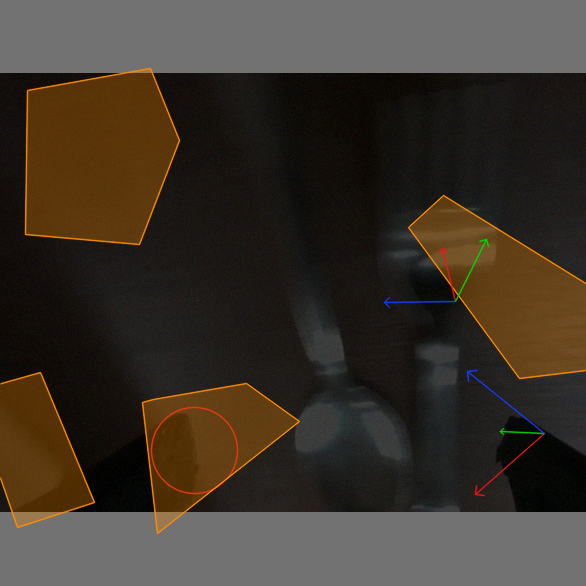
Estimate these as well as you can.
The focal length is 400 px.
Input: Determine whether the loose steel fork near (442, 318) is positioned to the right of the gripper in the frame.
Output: Yes.
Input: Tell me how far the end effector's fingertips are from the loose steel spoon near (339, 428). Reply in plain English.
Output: Something like 2.8 in.
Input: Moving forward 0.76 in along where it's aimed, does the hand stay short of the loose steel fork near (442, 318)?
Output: Yes.
